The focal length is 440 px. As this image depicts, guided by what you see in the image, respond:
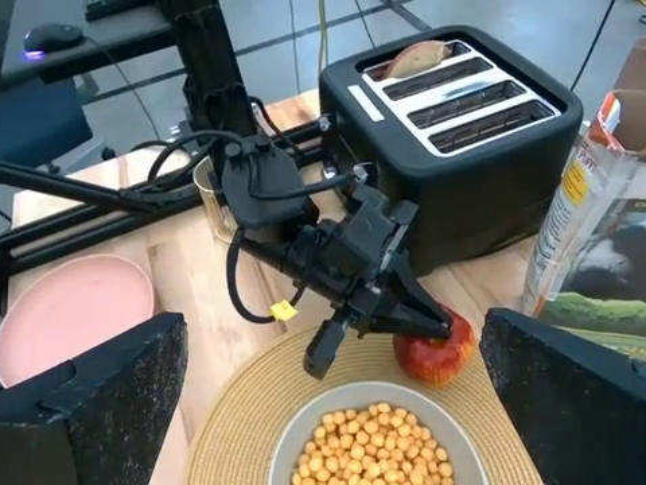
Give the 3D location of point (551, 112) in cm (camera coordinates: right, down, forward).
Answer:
(23.1, -13.2, 45.4)

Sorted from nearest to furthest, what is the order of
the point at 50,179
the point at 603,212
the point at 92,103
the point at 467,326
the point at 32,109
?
the point at 603,212 < the point at 467,326 < the point at 50,179 < the point at 32,109 < the point at 92,103

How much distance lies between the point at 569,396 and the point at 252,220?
26.9cm

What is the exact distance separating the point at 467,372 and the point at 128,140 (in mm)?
2124

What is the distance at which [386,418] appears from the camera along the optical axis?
1.272 ft

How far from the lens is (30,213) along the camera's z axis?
26.12 inches

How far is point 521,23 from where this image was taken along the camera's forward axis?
2521mm

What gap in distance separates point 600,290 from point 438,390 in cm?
17.4

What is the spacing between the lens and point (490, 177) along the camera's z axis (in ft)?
1.45

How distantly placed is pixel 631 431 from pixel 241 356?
0.46 m

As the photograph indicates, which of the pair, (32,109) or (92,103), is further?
(92,103)

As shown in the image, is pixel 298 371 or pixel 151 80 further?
pixel 151 80

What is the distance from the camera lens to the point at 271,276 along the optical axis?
0.55m

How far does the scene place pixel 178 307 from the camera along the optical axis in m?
0.54

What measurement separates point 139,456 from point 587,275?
1.287 ft

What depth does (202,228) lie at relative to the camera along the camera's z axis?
617mm

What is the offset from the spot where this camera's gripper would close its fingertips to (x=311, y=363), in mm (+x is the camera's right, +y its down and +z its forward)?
(-14, 76, 234)

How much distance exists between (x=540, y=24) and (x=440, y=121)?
254.0 cm

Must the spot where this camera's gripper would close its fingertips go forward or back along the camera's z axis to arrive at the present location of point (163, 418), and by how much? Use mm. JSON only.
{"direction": "back", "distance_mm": 23}

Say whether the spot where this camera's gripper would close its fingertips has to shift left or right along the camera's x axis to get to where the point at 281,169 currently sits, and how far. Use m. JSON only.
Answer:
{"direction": "left", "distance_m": 0.036}

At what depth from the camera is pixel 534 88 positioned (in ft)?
1.58

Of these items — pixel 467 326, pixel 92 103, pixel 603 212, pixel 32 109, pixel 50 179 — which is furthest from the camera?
pixel 92 103

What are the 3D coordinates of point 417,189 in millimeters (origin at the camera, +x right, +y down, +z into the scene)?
(90, -51, 421)

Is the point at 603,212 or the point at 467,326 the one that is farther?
the point at 467,326

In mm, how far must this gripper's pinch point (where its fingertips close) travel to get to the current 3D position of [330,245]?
233

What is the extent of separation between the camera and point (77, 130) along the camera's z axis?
4.567 feet

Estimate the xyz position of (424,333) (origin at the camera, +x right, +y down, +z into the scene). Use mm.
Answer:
(88, 79, 382)
